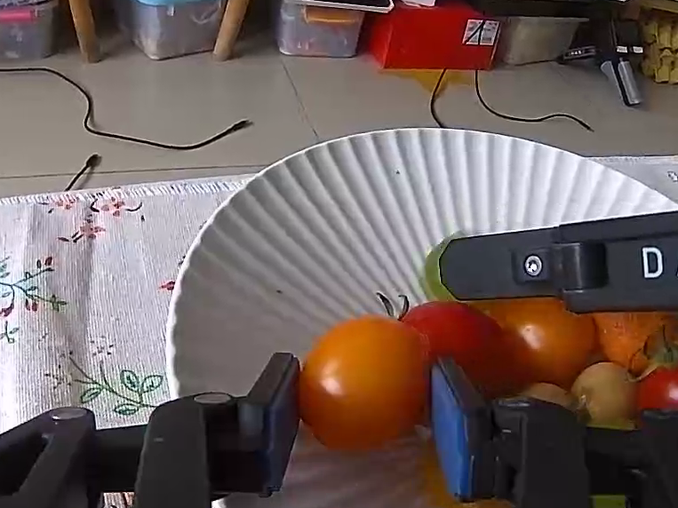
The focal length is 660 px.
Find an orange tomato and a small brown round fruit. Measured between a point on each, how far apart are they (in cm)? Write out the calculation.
Orange tomato: pixel (365, 375), depth ≈ 14.7 cm
Small brown round fruit: pixel (607, 395), depth ≈ 16.8 cm
Difference in the image plane ≈ 6.7 cm
Depth difference = 16.8 - 14.7 = 2.1 cm
Distance = √(difference in the image plane² + depth difference²) = √(6.7² + 2.1²) = 7.0 cm
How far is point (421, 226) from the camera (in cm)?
23.3
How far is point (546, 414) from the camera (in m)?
0.104
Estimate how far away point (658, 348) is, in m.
0.171
